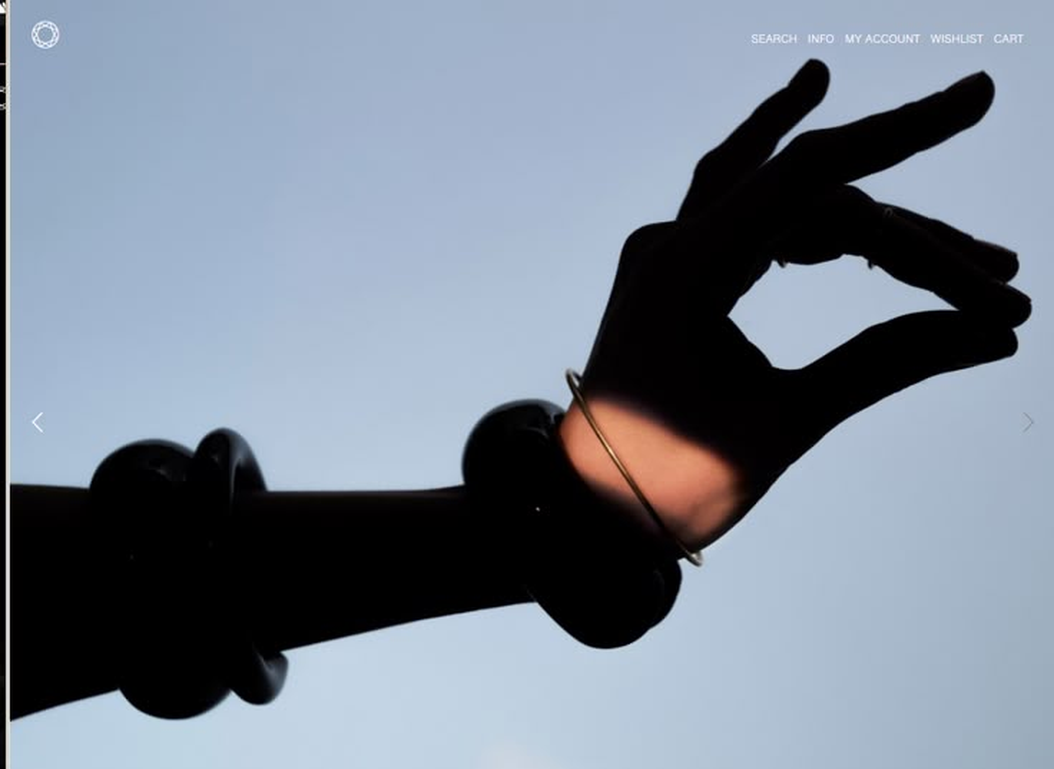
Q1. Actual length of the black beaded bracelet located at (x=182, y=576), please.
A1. 3.1 in

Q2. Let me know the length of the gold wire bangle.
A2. 2.7 in

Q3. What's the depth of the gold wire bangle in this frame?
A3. 13.7 in

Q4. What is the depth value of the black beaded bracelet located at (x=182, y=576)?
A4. 13.4 in

